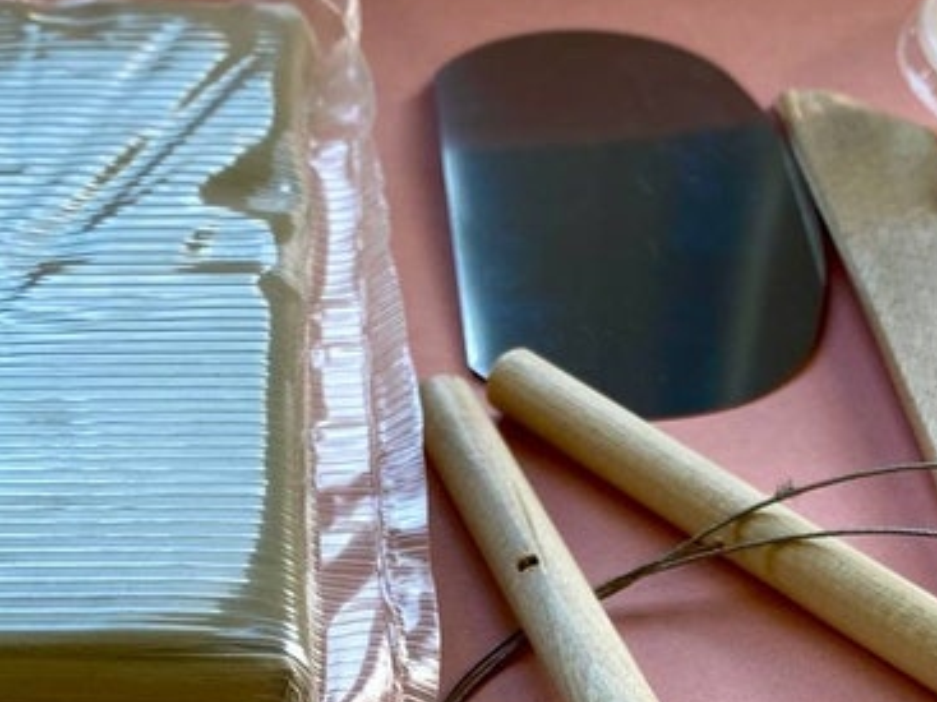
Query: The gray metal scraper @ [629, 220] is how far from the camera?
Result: 0.477 m.
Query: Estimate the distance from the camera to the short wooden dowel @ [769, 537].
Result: 0.420 m.
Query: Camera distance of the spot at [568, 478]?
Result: Estimated at 0.436 m.
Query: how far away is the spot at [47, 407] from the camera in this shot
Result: Somewhere near 0.388 m.
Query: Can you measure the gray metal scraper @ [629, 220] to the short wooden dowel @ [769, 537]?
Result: Roughly 0.077 m in a straight line.
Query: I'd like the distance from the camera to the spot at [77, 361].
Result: Its depth is about 0.394 m.
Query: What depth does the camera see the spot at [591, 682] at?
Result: The spot at [591, 682] sits about 0.391 m away.
